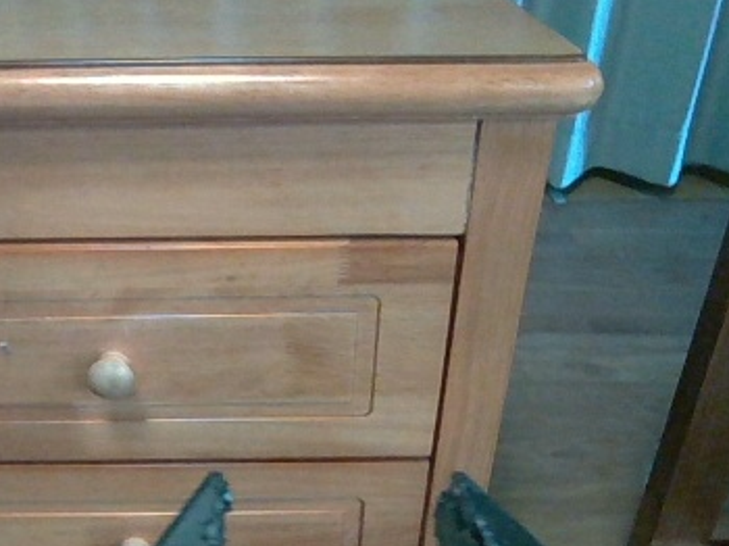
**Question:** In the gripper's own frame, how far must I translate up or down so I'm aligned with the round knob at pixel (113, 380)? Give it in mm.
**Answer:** Move 197 mm down.

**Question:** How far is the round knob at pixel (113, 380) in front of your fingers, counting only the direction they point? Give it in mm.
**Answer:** That'd be 303 mm.

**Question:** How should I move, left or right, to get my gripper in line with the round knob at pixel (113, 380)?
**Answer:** Left for the round knob at pixel (113, 380).

